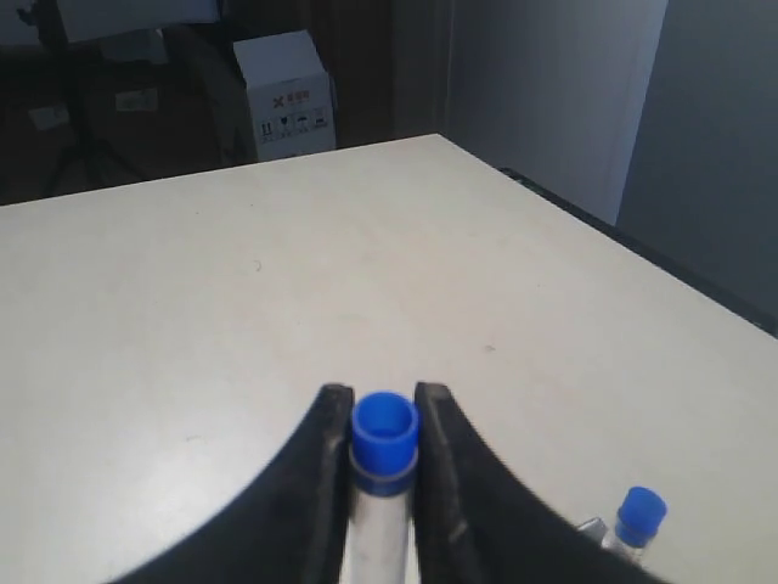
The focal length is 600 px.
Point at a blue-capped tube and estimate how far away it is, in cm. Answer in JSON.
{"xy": [384, 420], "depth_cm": 10.6}
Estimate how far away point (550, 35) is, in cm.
106.7
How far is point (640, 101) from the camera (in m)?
0.903
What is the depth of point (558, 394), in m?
0.391
